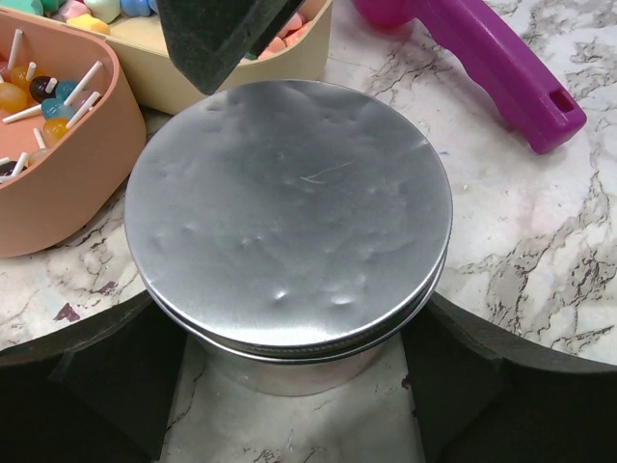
is the spot at pixel x=242, y=31 behind the spot at pixel x=75, y=93 depth-wise
[A] No [B] Yes
-> A
Judging from the image, how far is the spot at pixel x=405, y=315 from the spot at pixel x=335, y=217?
[A] 5.0 centimetres [B] 1.5 centimetres [C] 2.7 centimetres
-> C
The spot at pixel x=297, y=30 vs the spot at pixel x=405, y=315: is the first one farther from the camera?
[A] Yes [B] No
-> A
Q: distance between the spot at pixel x=242, y=31 and the spot at pixel x=297, y=30?
[A] 1.6 centimetres [B] 3.4 centimetres [C] 16.0 centimetres [D] 7.4 centimetres
-> C
Checking: how far is the spot at pixel x=75, y=93 from the spot at pixel x=562, y=151?
[A] 25.6 centimetres [B] 40.1 centimetres
-> A
between the spot at pixel x=335, y=217 and the spot at pixel x=562, y=151 which is further from camera
[A] the spot at pixel x=335, y=217 [B] the spot at pixel x=562, y=151
-> B
Could you estimate how far the spot at pixel x=66, y=407 is from the camera?
[A] 4.1 centimetres [B] 7.0 centimetres
-> B
